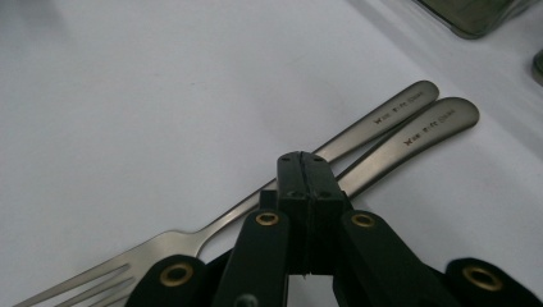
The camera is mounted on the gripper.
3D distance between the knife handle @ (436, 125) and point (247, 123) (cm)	8.5
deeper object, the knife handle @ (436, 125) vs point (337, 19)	point (337, 19)
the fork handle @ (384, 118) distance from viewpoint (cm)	12.9
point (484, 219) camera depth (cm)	11.1
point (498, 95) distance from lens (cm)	13.1
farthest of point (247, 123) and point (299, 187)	point (247, 123)
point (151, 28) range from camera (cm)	16.8
